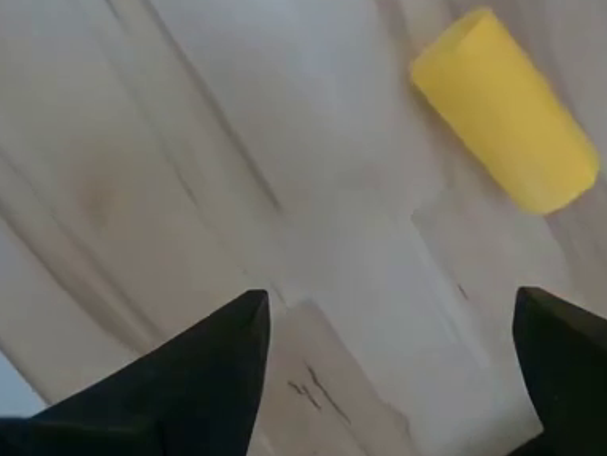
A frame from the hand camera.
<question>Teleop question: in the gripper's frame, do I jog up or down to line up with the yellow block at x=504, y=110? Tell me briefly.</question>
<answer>Shift up.</answer>
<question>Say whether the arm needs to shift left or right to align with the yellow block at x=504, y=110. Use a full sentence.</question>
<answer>Compared with the jaws, the yellow block at x=504, y=110 is off to the right.</answer>
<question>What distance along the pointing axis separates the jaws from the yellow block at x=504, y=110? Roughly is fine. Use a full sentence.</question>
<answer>Depth-wise, along the approach, the yellow block at x=504, y=110 lies in front of the fingers by 6 cm.</answer>
